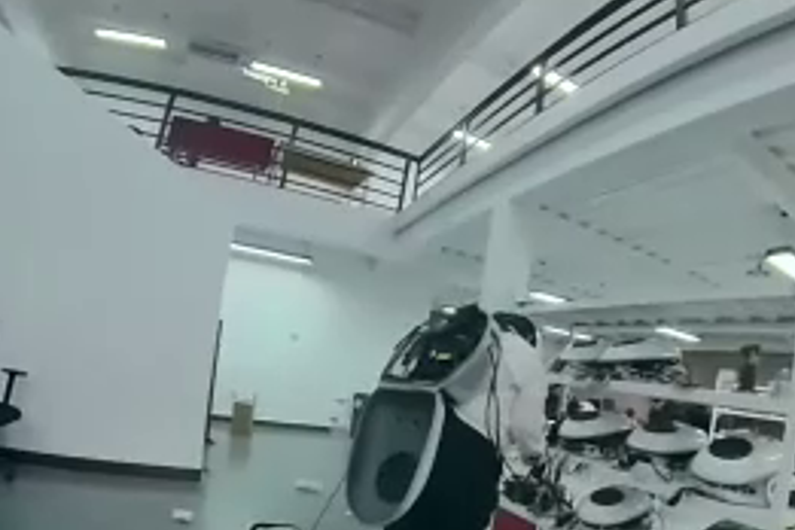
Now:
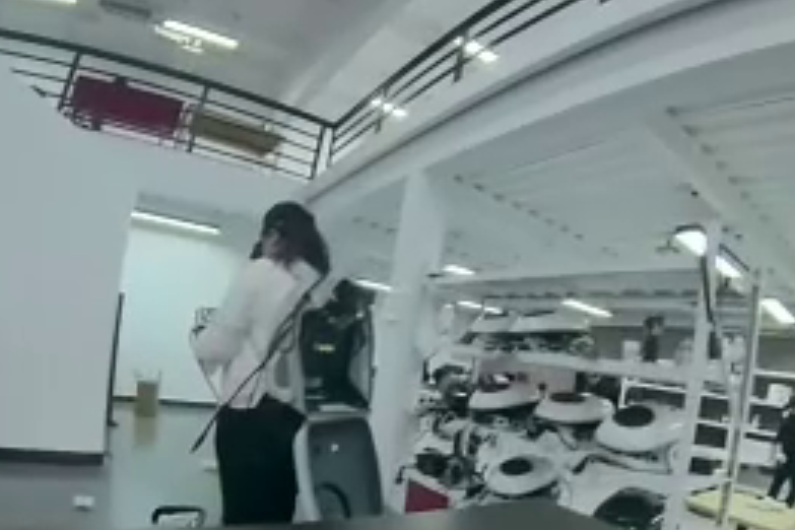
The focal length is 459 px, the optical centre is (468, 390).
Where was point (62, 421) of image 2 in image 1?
[161, 438]
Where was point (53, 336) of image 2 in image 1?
[155, 360]
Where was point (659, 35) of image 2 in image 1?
[738, 58]
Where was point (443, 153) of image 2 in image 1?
[528, 183]
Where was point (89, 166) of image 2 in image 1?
[185, 200]
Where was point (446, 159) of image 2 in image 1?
[531, 189]
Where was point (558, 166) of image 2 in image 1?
[644, 191]
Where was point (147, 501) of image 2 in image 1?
[242, 516]
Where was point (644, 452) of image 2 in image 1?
[741, 484]
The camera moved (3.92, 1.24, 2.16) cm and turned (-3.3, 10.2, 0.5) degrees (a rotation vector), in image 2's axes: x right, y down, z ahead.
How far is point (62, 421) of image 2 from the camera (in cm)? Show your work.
Match in image 1: (161, 438)
Lens distortion: too large to triangulate
Depth ≈ 252.6 cm
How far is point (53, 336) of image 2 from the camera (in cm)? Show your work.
Match in image 1: (155, 360)
Lens distortion: too large to triangulate
Depth ≈ 244.0 cm
